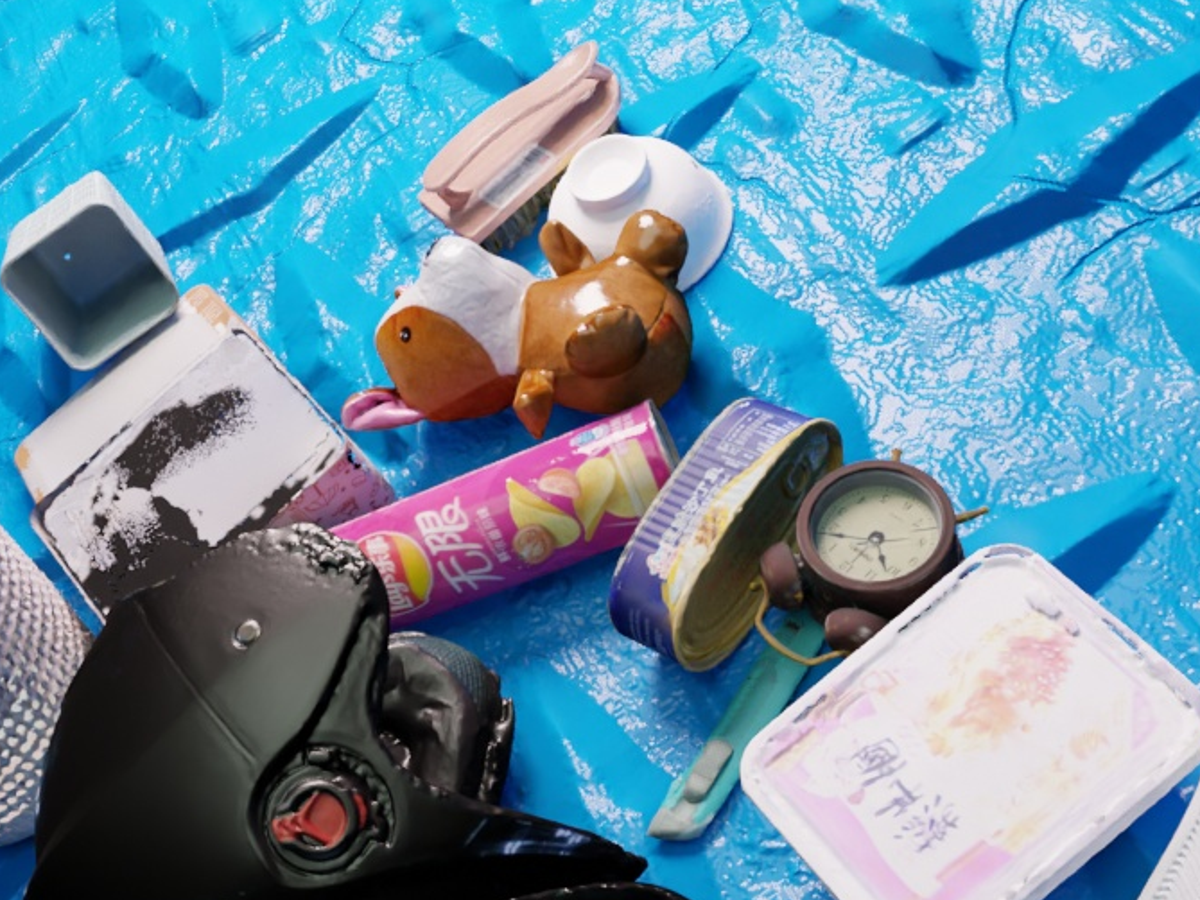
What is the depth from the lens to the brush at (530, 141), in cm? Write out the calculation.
Edges: (440, 220), (613, 72)
Physical size across the view ≈ 14.3 cm
Apparent size = sqrt((613 - 440)^2 + (220 - 72)^2) = 228 px
Focal length ≈ 1650 px
Distance from the camera = focal length * physical size / apparent size = 1650 * 14.3 / 228 = 103.5 cm
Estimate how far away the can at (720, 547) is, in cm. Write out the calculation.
Edges: (789, 409), (654, 651)
Physical size across the view ≈ 14.1 cm
Apparent size = sqrt((789 - 654)^2 + (651 - 409)^2) = 277 px
Distance from the camera = focal length * physical size / apparent size = 1650 * 14.1 / 277 = 84.0 cm
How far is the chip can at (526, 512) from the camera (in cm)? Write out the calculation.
Edges: (380, 574), (677, 457)
Physical size across the view ≈ 17.4 cm
Apparent size = sqrt((677 - 380)^2 + (574 - 457)^2) = 319 px
Distance from the camera = focal length * physical size / apparent size = 1650 * 17.4 / 319 = 90.0 cm
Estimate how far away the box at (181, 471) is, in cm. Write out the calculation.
Edges: (79, 585), (305, 386)
Physical size across the view ≈ 18.6 cm
Apparent size = sqrt((305 - 79)^2 + (585 - 386)^2) = 301 px
Distance from the camera = focal length * physical size / apparent size = 1650 * 18.6 / 301 = 102.0 cm
